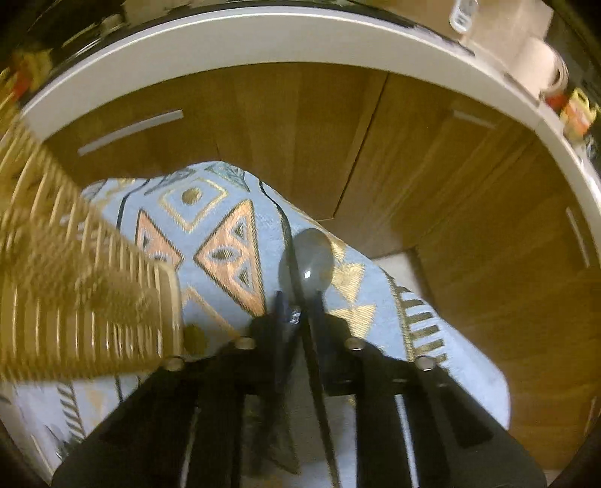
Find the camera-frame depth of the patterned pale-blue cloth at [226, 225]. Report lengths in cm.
about 14.1 cm
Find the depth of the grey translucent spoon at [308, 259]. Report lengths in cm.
about 13.1 cm
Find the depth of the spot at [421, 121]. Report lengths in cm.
about 26.5 cm
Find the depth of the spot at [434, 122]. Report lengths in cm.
about 27.0 cm
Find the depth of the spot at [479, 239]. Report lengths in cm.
about 54.8 cm
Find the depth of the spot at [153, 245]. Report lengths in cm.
about 13.2 cm
